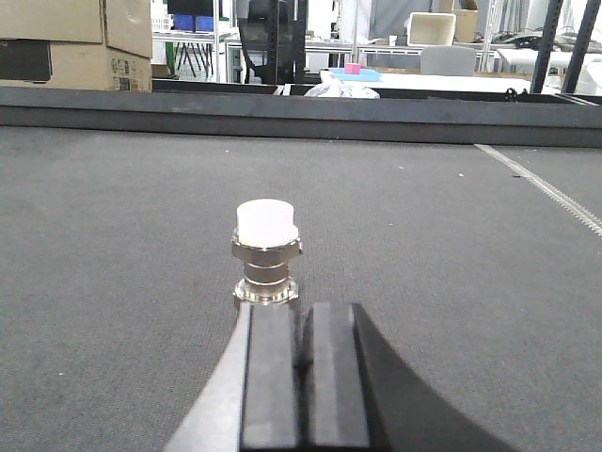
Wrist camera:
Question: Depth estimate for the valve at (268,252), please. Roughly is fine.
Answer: It's roughly 33 centimetres from the lens.

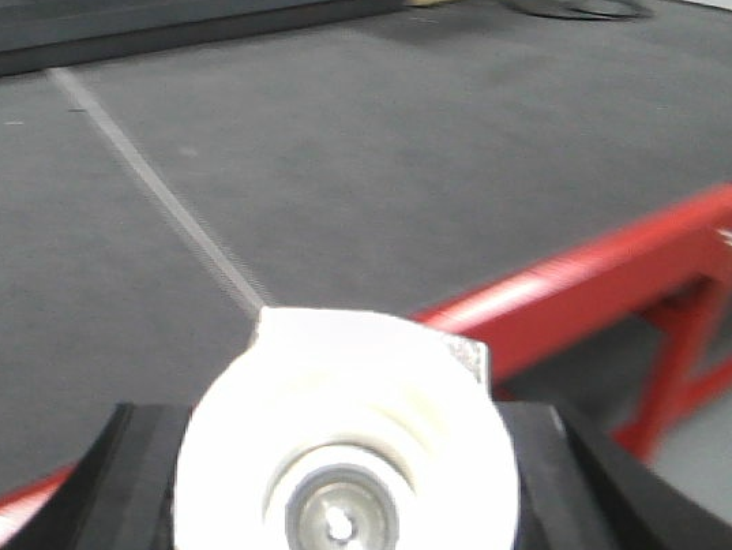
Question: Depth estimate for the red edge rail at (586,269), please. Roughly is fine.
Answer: It's roughly 66 centimetres from the lens.

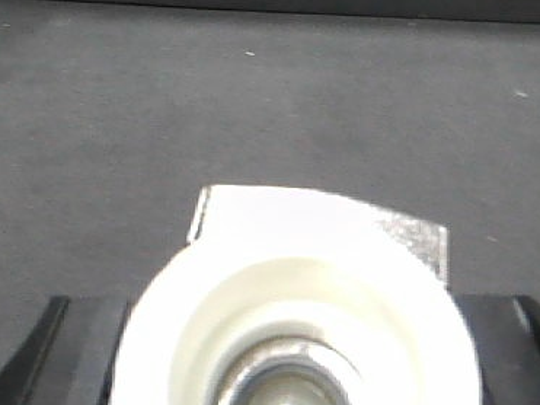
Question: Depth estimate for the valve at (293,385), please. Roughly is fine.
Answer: It's roughly 10 centimetres from the lens.

